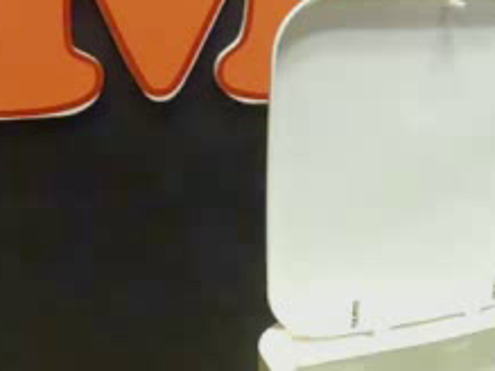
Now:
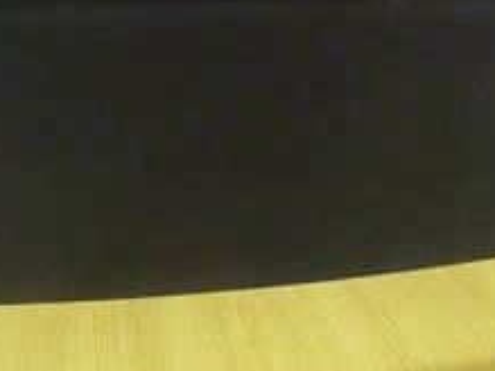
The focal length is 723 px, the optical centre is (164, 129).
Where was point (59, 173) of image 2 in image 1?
out of view
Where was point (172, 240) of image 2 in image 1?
out of view
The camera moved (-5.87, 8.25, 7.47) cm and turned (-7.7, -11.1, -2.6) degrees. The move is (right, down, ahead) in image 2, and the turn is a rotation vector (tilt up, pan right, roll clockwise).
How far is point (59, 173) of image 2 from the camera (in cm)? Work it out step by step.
In image 1: out of view, so can't triangulate
Estimated depth ≈ 58.7 cm
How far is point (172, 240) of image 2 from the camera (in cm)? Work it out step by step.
In image 1: out of view, so can't triangulate
Estimated depth ≈ 62.4 cm
